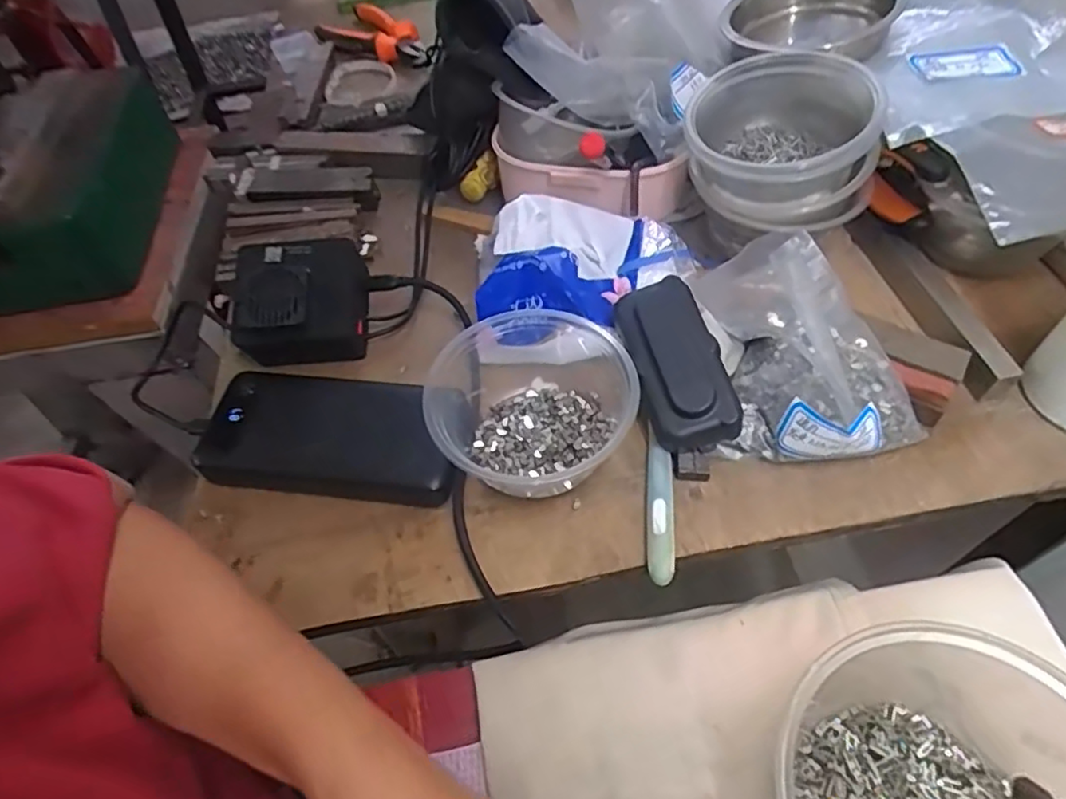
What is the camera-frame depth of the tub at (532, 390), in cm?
37.8
